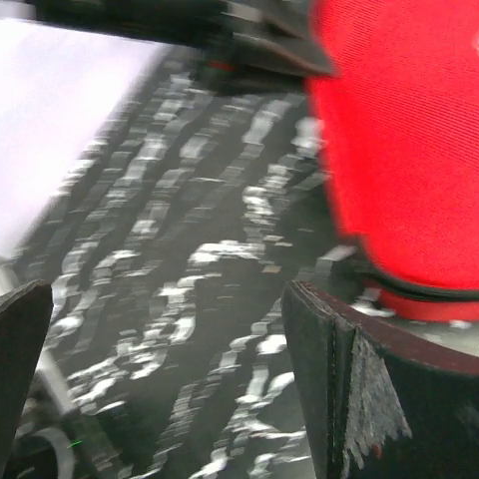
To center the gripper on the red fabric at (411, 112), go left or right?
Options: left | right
right
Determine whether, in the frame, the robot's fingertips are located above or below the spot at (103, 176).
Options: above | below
below
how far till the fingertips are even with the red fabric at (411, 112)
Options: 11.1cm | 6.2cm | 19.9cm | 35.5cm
11.1cm
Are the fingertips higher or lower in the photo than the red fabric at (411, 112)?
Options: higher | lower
lower
